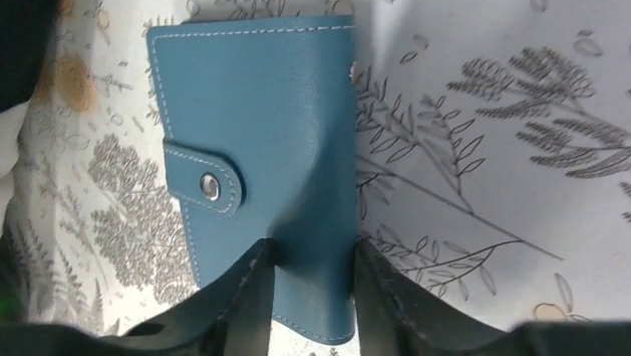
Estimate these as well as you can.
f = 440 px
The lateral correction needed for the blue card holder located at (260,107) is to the left.
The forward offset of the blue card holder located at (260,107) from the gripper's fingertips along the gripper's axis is 2.0 cm.
